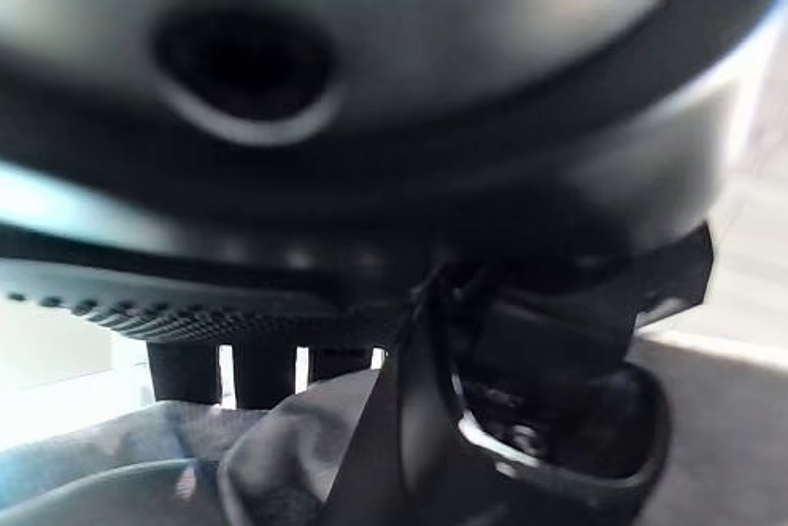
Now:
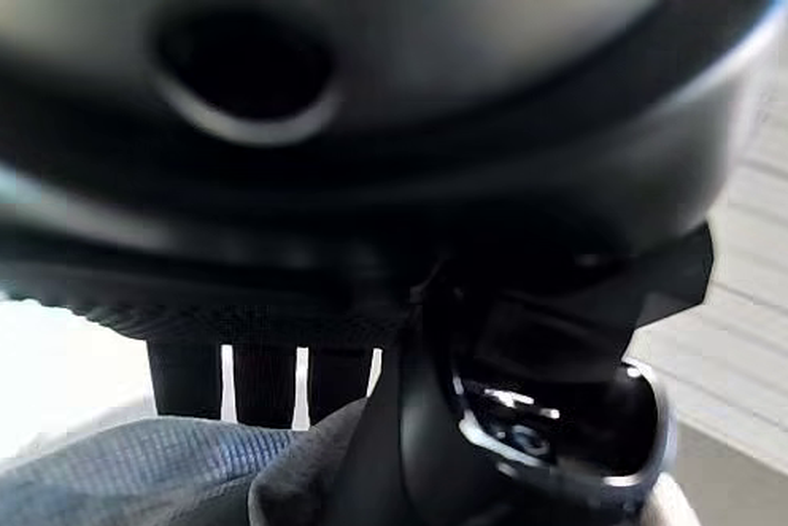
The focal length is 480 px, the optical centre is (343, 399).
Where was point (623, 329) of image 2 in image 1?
on the gripper
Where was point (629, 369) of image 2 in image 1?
on the gripper
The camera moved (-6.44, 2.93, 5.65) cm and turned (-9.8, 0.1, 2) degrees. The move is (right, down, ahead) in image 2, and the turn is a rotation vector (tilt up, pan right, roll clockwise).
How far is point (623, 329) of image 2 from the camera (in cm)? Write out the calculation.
In image 1: it moves with the camera, so can't triangulate
Depth ≈ 6.7 cm
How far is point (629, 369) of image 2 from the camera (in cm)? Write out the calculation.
In image 1: it moves with the camera, so can't triangulate
Depth ≈ 7.0 cm
